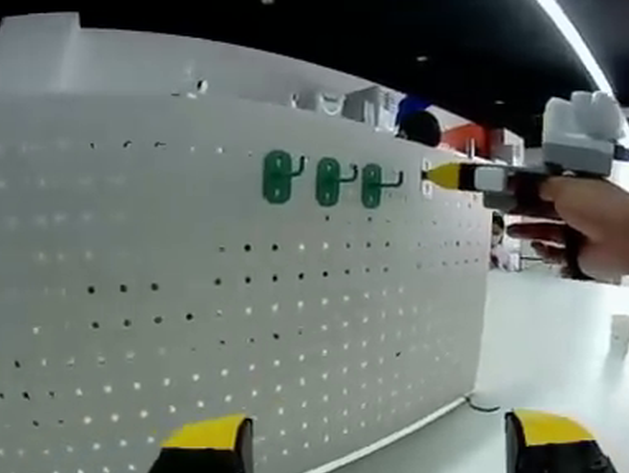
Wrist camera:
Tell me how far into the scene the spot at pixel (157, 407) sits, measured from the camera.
24.1 centimeters
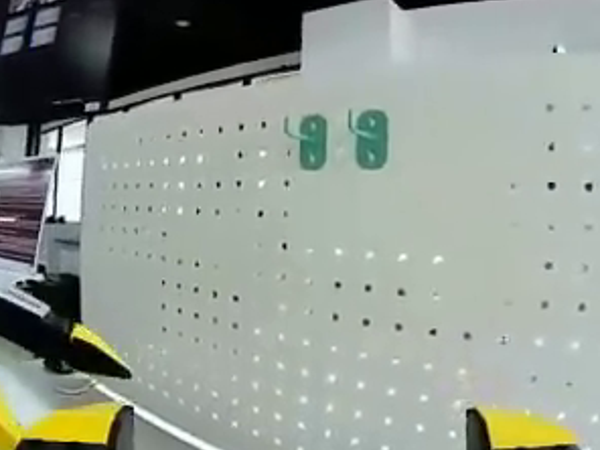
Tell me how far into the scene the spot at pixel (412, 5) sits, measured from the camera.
277.9 centimeters
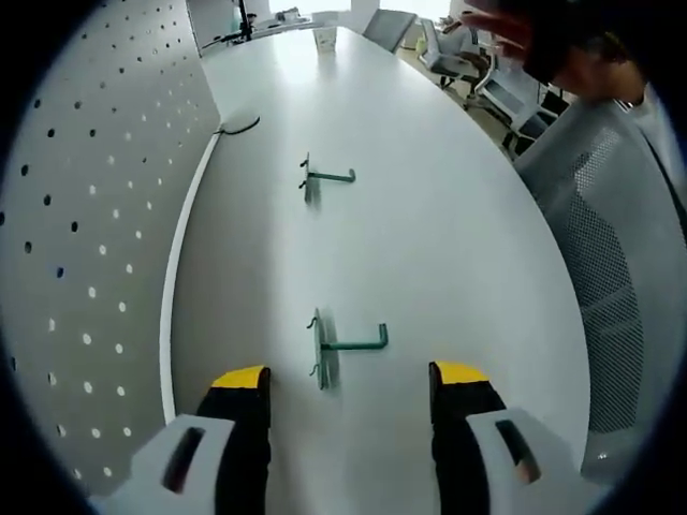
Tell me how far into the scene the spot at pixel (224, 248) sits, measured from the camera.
15.6 centimeters
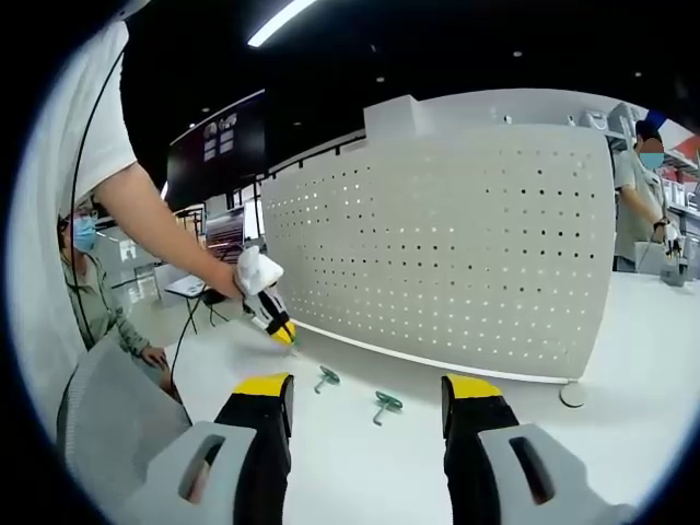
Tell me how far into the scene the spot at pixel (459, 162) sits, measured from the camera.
26.9 centimeters
